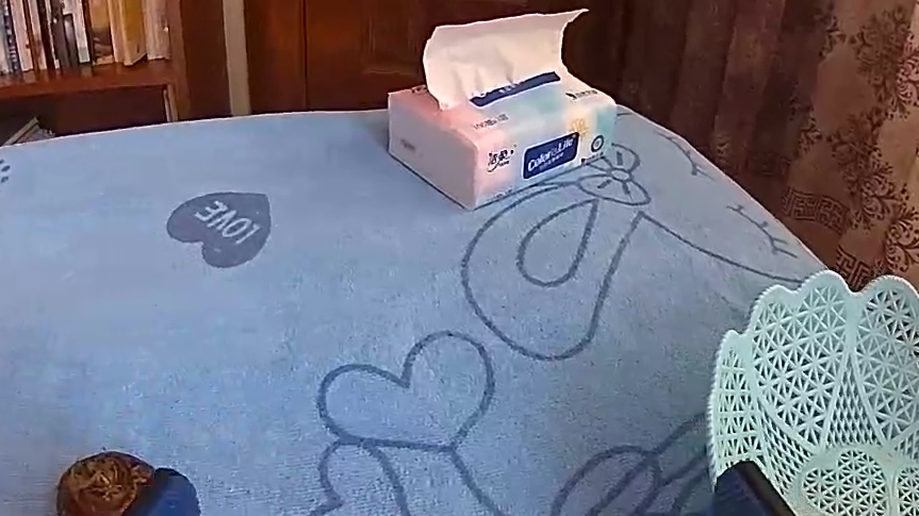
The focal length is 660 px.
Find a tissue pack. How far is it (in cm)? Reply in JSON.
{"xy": [499, 144], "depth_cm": 37.3}
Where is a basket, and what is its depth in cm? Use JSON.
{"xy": [888, 394], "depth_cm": 25.9}
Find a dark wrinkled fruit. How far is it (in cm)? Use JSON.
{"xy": [102, 489], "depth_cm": 19.7}
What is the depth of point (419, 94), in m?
0.41
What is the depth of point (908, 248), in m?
0.61
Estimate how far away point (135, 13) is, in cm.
102.6
